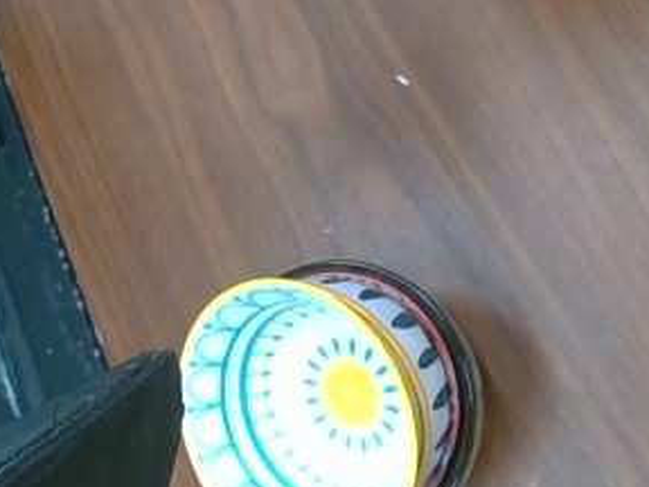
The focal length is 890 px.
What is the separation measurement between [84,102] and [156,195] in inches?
3.22

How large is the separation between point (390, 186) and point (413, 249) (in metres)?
0.036

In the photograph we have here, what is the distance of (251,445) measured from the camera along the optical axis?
40.6 cm

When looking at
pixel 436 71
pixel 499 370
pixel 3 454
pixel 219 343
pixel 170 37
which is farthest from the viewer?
pixel 170 37

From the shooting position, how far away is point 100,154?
550mm

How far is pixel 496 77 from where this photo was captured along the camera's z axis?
0.448 metres

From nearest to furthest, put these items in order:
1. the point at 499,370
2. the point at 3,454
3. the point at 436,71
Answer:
1. the point at 3,454
2. the point at 499,370
3. the point at 436,71

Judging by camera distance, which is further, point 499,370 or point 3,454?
point 499,370

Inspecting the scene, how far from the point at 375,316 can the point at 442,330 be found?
4.3 centimetres

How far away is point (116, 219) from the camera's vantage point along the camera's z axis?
1.766ft

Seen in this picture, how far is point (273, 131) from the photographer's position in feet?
1.643

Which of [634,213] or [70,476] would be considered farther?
[634,213]

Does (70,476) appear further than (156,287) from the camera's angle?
No

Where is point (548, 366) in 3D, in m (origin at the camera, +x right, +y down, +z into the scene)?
(0.108, 0.059, 0.416)

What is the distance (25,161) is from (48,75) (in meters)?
0.055

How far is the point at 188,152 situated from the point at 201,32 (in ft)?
0.233

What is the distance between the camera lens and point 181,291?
0.512m

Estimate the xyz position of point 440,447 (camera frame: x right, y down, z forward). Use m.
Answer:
(0.046, 0.081, 0.348)

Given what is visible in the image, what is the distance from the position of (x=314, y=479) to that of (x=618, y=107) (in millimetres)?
227

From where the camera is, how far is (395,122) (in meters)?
0.469

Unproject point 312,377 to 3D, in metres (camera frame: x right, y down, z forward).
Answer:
(-0.005, 0.061, 0.406)

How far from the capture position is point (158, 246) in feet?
1.715

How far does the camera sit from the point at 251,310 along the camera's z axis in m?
0.379
